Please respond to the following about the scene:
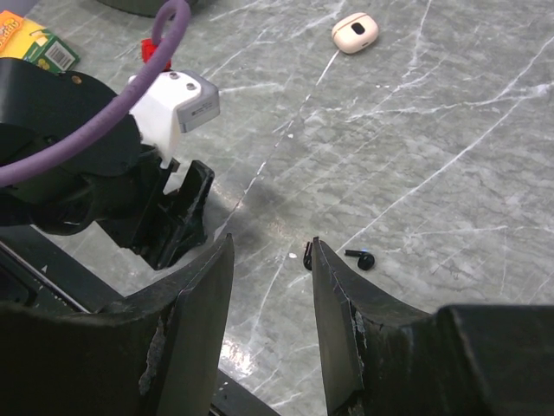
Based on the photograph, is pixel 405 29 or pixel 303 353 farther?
pixel 405 29

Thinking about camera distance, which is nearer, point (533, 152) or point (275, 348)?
point (275, 348)

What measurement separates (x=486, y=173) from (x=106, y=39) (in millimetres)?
548

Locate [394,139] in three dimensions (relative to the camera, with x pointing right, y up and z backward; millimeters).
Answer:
(125, 74, -382)

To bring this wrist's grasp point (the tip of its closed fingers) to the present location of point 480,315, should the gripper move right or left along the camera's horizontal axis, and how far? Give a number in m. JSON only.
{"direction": "right", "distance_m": 0.025}

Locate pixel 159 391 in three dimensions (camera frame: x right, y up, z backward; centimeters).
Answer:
(-2.5, -3.7, -6.8)

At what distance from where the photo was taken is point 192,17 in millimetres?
493

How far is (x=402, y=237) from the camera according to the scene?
13.66 inches

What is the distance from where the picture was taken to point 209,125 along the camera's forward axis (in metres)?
0.428

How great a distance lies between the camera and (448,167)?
14.27 inches

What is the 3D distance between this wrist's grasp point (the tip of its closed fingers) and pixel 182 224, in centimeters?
15.6

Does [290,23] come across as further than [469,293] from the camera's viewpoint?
Yes

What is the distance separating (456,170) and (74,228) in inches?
13.95

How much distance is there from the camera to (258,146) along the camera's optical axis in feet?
1.337

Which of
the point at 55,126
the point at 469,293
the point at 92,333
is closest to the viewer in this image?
the point at 92,333

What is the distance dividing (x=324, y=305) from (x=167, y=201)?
0.723ft

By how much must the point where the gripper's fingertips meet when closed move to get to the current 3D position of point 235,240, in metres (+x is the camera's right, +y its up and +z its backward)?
(-0.047, -0.019, -0.225)

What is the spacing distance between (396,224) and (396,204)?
2.1cm

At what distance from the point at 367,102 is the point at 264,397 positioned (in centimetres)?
33.6

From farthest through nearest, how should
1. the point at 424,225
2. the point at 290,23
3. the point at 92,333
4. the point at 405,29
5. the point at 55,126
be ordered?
the point at 290,23, the point at 405,29, the point at 424,225, the point at 55,126, the point at 92,333

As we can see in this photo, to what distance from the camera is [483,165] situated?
35.8 cm

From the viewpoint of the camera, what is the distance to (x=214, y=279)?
0.112 meters

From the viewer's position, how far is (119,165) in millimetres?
180

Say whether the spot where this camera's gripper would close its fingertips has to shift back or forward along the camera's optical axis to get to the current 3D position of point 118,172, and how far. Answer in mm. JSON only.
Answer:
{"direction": "forward", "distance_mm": 32}

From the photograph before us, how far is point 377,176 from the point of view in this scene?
37.2 cm

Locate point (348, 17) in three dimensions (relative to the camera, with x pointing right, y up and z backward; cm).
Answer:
(8.1, 23.4, -41.9)

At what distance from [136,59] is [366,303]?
0.521 m
